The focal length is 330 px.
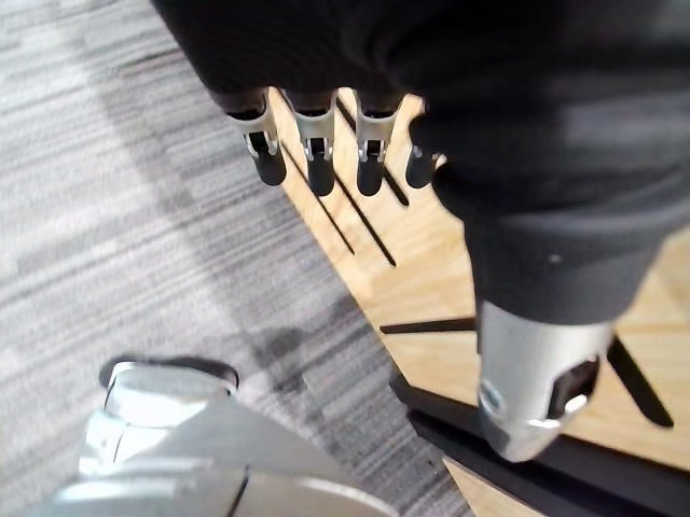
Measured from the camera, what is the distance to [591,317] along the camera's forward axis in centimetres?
7.1

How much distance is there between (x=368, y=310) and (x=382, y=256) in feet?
0.571

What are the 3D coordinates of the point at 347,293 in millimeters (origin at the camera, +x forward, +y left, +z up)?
(663, 13, -51)

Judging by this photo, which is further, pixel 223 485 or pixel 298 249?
pixel 298 249

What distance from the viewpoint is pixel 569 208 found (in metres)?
0.055

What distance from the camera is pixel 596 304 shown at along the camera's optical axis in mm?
69

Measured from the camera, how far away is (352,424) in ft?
2.013

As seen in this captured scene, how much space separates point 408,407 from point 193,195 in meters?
0.585

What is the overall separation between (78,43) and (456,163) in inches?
35.02

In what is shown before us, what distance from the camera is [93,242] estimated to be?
0.562 metres

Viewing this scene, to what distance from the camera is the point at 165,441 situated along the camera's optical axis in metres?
0.181

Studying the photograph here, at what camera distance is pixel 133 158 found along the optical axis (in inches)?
23.82

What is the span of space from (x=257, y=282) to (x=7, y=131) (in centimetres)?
50.2

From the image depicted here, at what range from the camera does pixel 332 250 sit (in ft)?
1.864

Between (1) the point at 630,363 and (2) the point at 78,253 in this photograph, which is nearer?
(1) the point at 630,363

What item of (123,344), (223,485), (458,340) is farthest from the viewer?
(123,344)

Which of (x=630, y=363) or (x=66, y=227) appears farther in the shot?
(x=66, y=227)

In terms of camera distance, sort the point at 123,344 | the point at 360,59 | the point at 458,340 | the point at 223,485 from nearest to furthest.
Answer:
the point at 360,59, the point at 223,485, the point at 458,340, the point at 123,344

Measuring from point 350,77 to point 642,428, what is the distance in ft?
0.936

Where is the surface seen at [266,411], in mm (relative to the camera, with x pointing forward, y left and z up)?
(576, 154, -253)

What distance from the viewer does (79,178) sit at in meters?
0.575

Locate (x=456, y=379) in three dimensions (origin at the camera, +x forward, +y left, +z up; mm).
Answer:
(429, -135, -146)

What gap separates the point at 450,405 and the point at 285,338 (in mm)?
309
